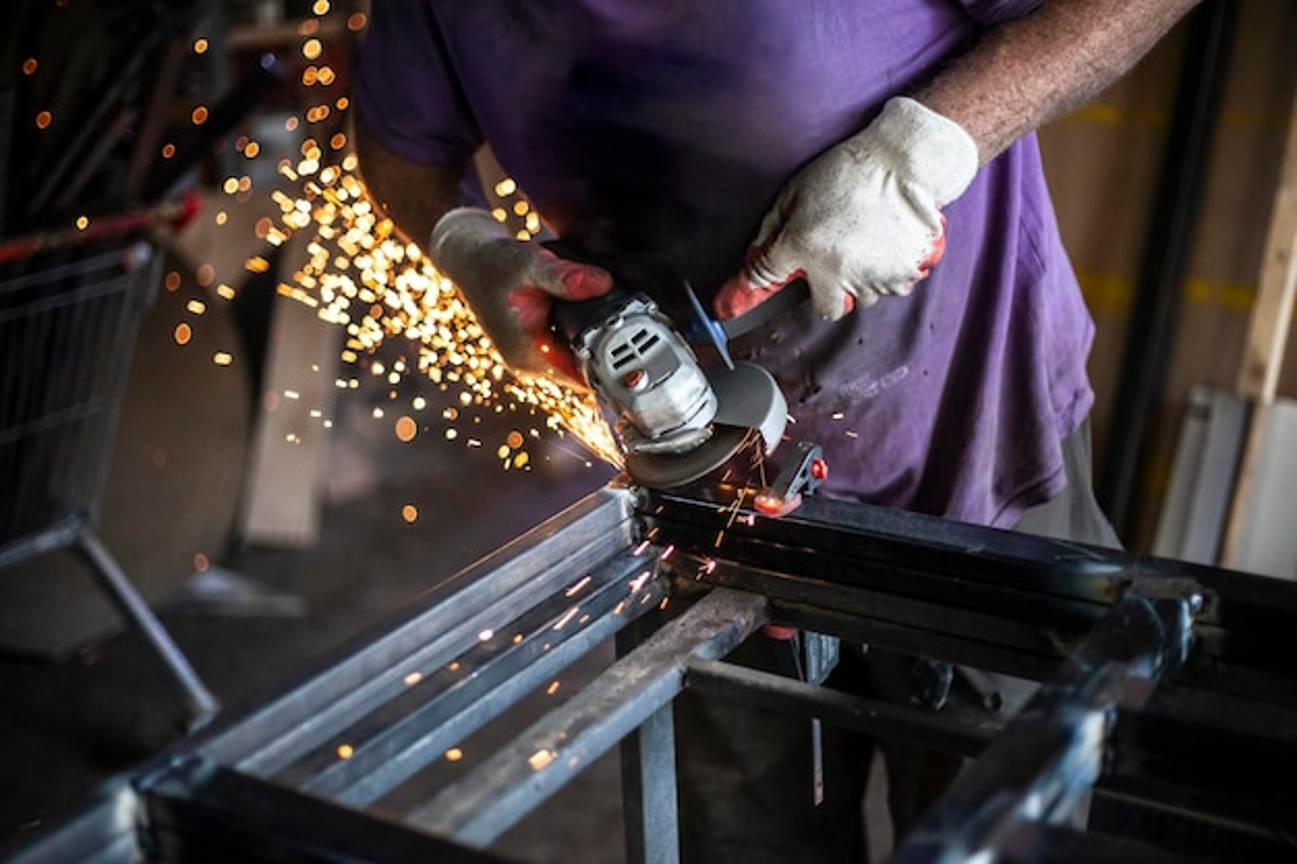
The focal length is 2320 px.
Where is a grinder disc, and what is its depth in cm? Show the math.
Location: (686, 463)
Endpoints: (632, 479), (748, 434)
Size in the image = sqrt((748 - 632)^2 + (479 - 434)^2) = 124 px
Physical size: about 8.7 cm
Depth = focal length * physical size / size in the image = 2320 * 8.7 / 124 = 162.8 cm
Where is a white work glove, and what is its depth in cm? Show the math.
Location: (860, 216)
Endpoints: (722, 318), (964, 131)
Size in the image = sqrt((964 - 722)^2 + (318 - 131)^2) = 306 px
Physical size: about 21.6 cm
Depth = focal length * physical size / size in the image = 2320 * 21.6 / 306 = 163.8 cm
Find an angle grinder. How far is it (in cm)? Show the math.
Location: (670, 388)
Endpoints: (558, 303), (767, 454)
Size in the image = sqrt((767 - 558)^2 + (454 - 303)^2) = 258 px
Physical size: about 17.9 cm
Depth = focal length * physical size / size in the image = 2320 * 17.9 / 258 = 161.0 cm
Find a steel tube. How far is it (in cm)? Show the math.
Location: (589, 724)
Endpoints: (436, 831), (755, 595)
Size in the image = sqrt((755 - 436)^2 + (831 - 595)^2) = 397 px
Physical size: about 23.8 cm
Depth = focal length * physical size / size in the image = 2320 * 23.8 / 397 = 139.1 cm
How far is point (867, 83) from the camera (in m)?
1.732
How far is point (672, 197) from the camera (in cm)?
179.1
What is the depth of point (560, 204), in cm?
185.2
